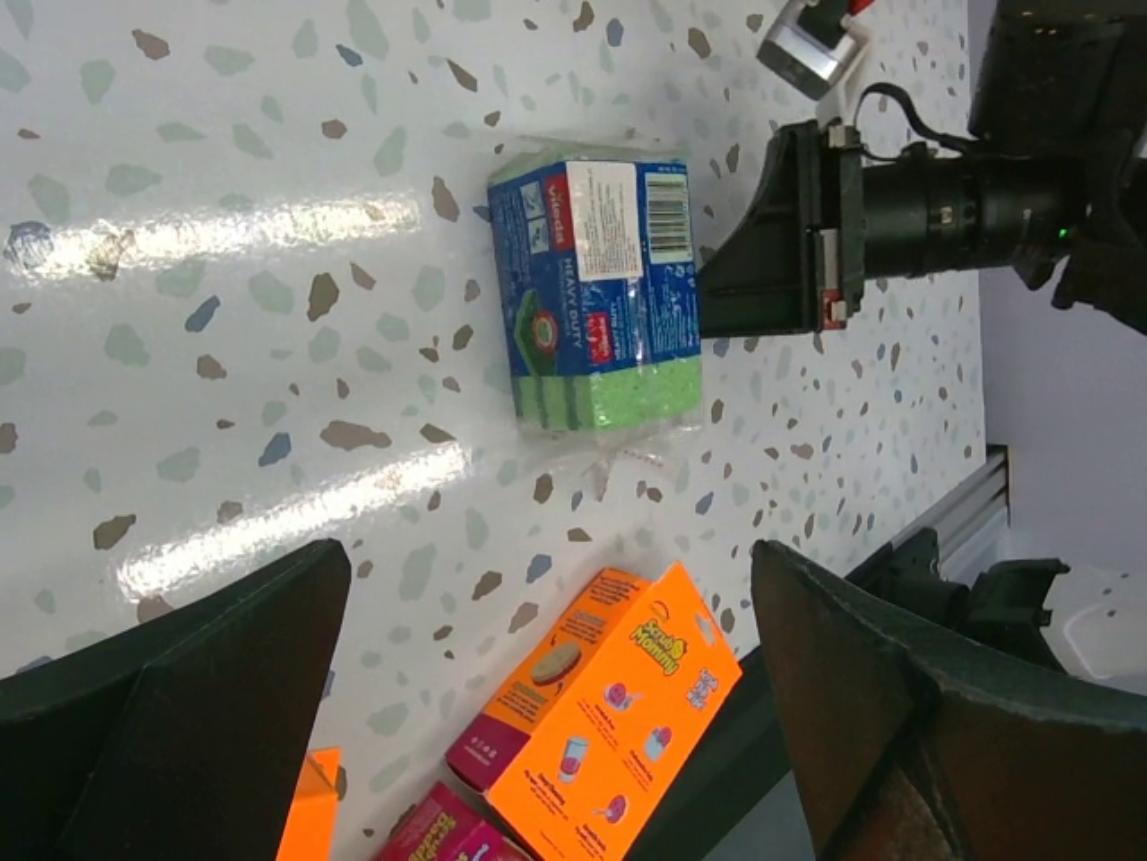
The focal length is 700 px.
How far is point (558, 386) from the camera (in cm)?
32.1
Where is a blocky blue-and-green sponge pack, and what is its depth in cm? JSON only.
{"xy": [592, 223], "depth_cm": 29.5}
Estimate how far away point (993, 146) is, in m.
0.32
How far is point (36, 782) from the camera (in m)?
0.06
